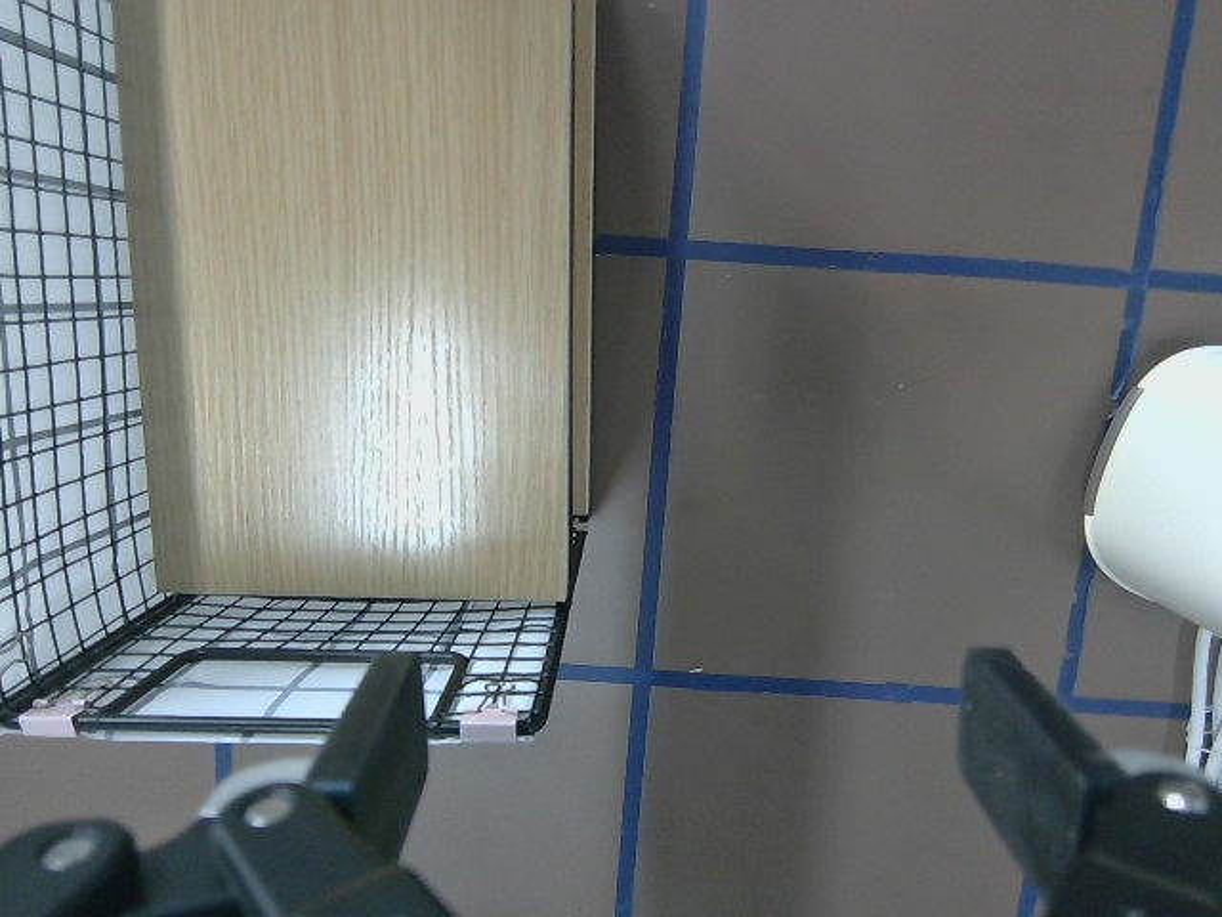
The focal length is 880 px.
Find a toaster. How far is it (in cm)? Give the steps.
Pixel: (1161, 503)
Edge pixels: (1152, 367), (1152, 602)
Size in pixels = 602 - 367 = 235 px
Actual size ≈ 12.4 cm
Depth = focal length · actual size / size in pixels = 880 · 12.4 / 235 = 46.4 cm
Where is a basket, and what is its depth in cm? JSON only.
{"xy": [501, 637], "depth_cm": 41.0}
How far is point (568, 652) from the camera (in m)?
0.49
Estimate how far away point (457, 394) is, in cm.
42.8
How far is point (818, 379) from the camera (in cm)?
47.4
